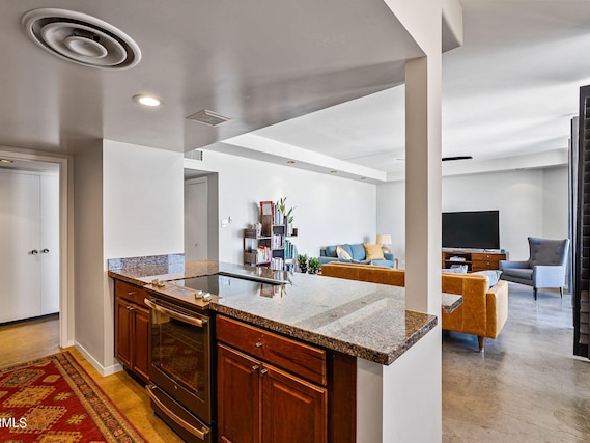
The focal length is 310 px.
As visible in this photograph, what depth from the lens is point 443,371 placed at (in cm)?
288

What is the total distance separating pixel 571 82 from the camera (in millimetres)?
3121

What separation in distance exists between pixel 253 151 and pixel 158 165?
1.93 meters

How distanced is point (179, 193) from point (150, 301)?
1.54 metres

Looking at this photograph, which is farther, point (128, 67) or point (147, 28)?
point (128, 67)

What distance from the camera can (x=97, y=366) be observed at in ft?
9.29

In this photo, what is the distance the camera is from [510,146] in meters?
5.75

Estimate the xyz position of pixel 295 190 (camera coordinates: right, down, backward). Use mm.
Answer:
(-5, -622, -6285)

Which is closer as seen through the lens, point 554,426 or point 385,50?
point 385,50

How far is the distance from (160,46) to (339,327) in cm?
143

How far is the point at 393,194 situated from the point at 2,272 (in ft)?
26.6

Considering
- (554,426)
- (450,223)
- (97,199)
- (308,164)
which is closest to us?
(554,426)

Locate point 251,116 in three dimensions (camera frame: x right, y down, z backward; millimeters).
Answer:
(-325, -777, -2322)

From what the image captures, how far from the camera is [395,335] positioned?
1.19 meters

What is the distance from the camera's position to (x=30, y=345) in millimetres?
3316

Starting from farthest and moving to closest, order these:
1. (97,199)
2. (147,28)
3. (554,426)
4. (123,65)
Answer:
(97,199), (554,426), (123,65), (147,28)

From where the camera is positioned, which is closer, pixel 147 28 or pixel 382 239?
pixel 147 28

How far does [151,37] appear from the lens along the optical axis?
1296mm

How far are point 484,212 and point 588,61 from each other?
16.2 feet

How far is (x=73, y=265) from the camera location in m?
3.34

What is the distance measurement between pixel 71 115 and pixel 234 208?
3.07 meters

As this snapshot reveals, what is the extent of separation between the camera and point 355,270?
153 inches

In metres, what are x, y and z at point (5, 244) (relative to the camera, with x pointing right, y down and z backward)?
(-3.68, 0.29, -3.87)
